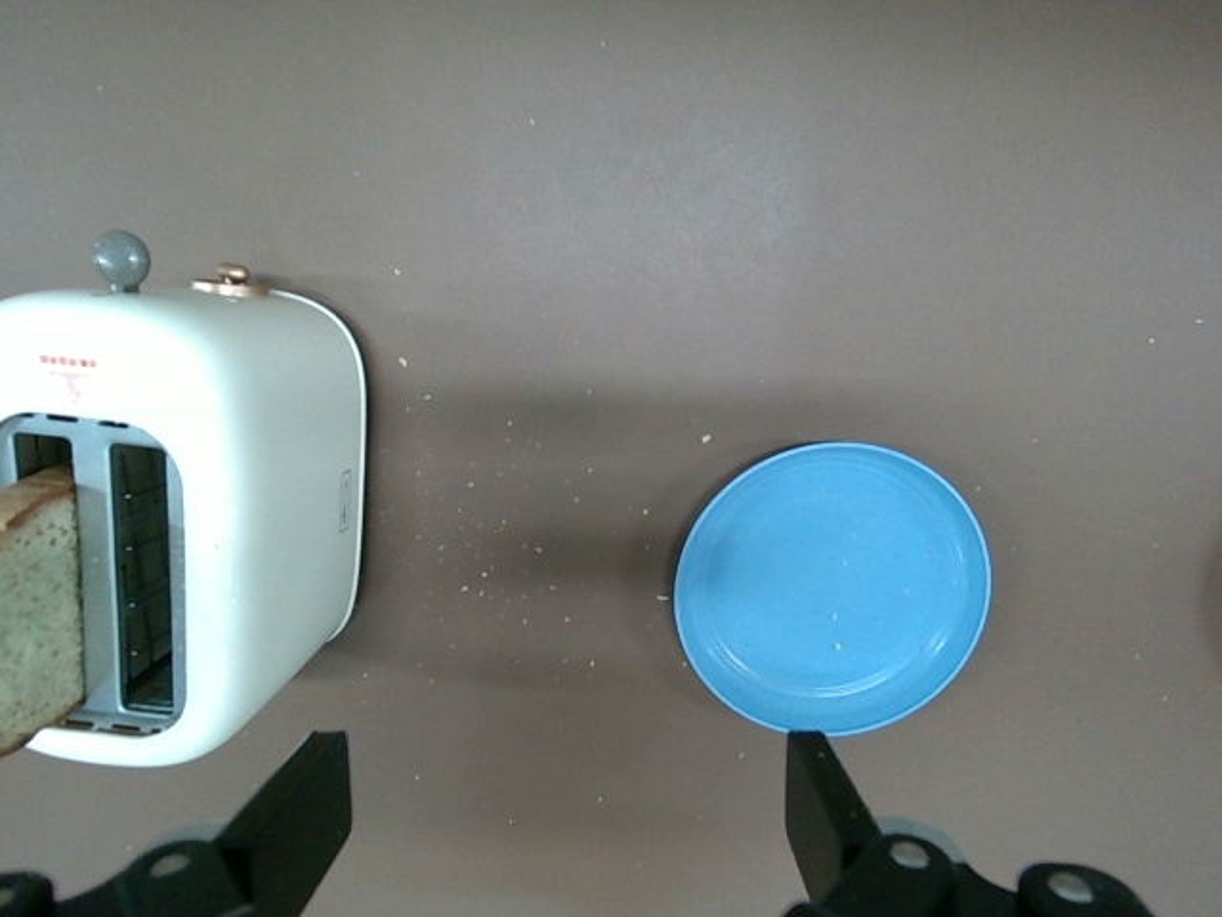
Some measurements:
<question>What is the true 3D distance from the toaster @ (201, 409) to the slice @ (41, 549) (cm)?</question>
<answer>Somewhere around 8.8 cm.</answer>
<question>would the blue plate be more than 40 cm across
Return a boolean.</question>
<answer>False</answer>
